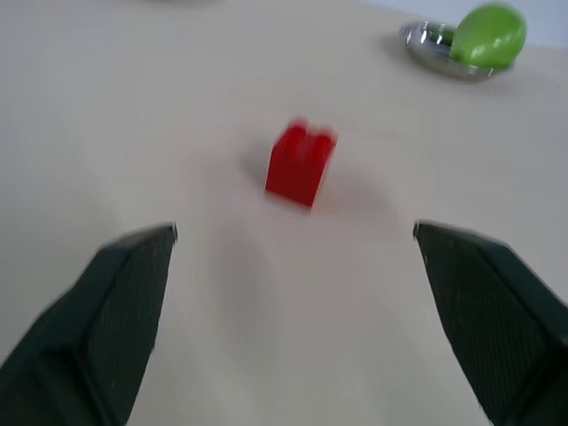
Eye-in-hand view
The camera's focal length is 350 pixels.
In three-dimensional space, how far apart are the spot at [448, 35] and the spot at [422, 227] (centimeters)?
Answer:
49.6
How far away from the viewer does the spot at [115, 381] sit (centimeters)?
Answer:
6.4
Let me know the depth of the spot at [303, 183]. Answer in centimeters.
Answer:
21.2
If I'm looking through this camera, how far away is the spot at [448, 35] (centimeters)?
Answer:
48.1
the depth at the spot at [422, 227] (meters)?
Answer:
0.099
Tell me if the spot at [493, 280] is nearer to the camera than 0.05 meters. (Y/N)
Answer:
N
